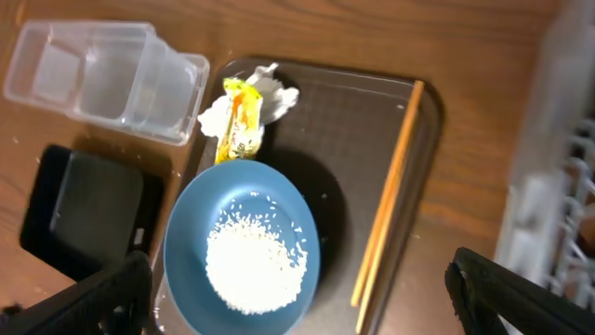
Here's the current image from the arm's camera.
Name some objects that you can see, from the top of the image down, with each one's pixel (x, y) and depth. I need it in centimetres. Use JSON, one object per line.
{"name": "clear plastic container", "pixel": [123, 76], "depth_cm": 53.7}
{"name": "yellow wrapper", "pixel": [242, 139], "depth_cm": 38.0}
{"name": "dark gray tray", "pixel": [336, 146], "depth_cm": 35.1}
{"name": "blue bowl", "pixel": [245, 186], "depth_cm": 38.0}
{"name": "black plastic container", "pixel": [85, 212], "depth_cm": 52.2}
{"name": "wooden chopstick", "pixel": [369, 267], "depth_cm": 31.1}

